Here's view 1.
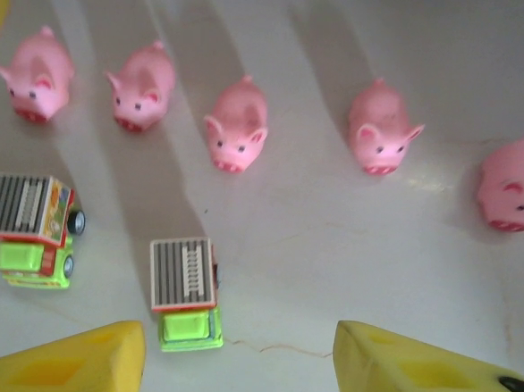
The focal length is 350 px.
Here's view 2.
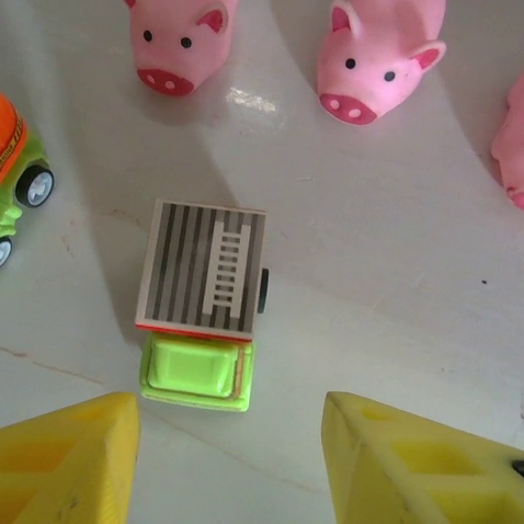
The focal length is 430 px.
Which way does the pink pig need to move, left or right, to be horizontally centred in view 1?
right

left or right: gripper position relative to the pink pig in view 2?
left

